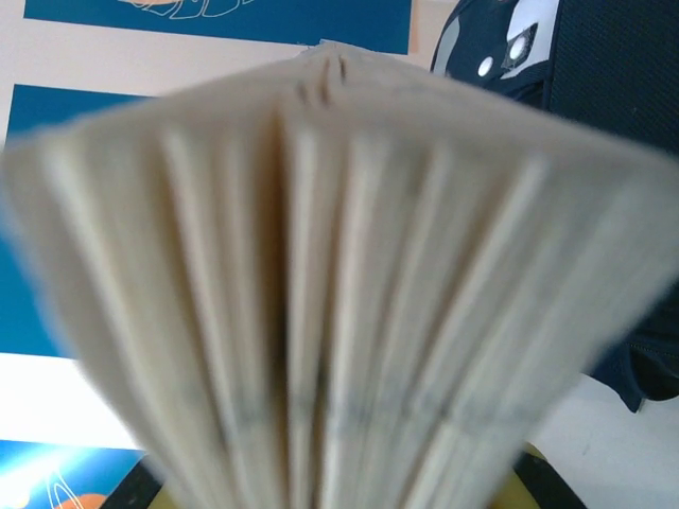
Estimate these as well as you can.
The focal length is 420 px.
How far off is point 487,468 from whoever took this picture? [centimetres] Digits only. 5.9
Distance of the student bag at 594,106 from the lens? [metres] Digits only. 0.211
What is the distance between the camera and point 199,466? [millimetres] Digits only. 59
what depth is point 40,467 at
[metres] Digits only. 0.591
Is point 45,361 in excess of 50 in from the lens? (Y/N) N
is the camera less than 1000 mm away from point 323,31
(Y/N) Y
